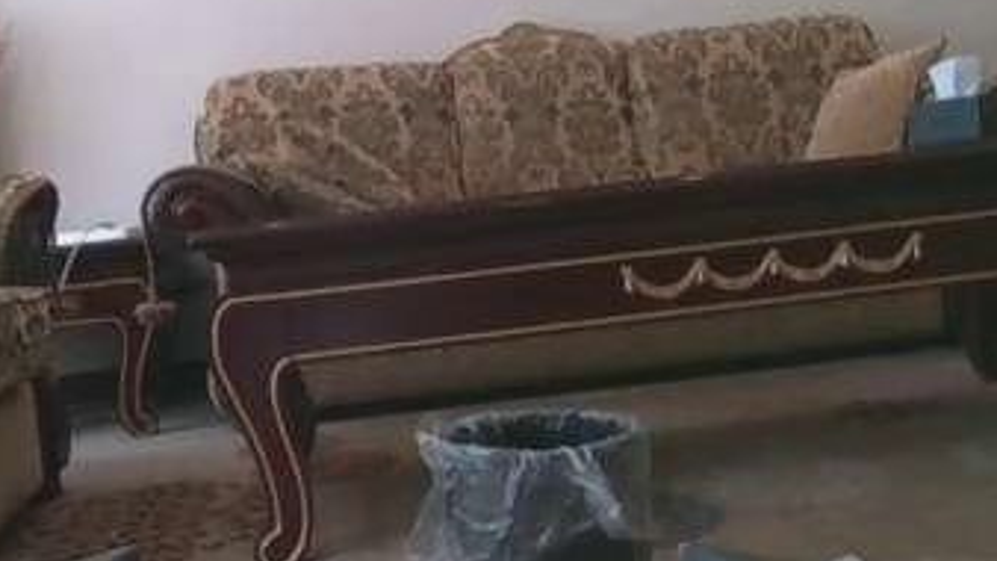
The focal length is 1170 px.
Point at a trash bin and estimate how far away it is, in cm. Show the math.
Position in the image: (535, 524)
Edges: (411, 542), (650, 536)
Apparent span = sqrt((650 - 411)^2 + (542 - 536)^2) = 239 px
Actual span ≈ 24.7 cm
Distance from the camera = focal length * actual span / apparent span = 1170 * 24.7 / 239 = 120.9 cm
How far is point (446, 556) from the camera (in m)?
1.199
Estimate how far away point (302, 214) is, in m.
2.841
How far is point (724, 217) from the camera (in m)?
1.712
